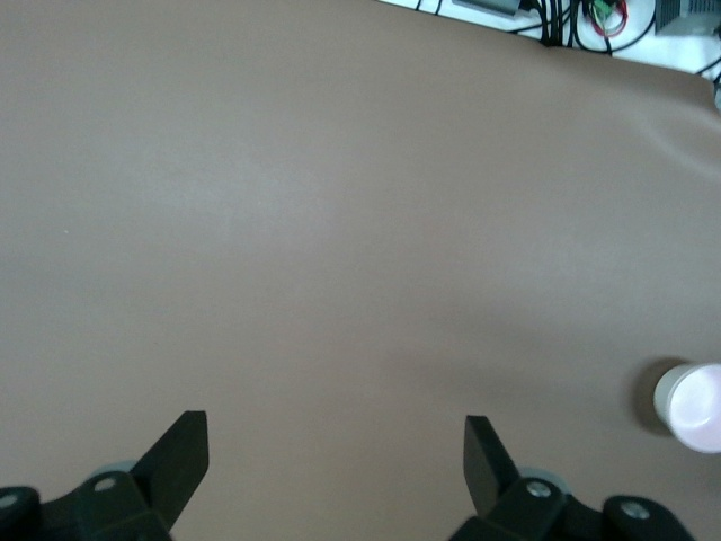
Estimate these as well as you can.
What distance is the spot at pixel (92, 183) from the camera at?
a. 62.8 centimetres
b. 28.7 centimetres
a
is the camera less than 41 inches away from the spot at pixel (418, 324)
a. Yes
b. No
a
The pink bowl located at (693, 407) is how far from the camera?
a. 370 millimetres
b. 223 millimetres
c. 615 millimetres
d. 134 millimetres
c
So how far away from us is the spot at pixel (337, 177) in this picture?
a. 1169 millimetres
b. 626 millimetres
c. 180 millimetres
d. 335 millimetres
b
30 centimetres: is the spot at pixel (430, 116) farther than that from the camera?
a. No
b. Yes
b
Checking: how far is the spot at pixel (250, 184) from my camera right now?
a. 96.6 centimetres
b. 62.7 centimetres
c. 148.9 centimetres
b
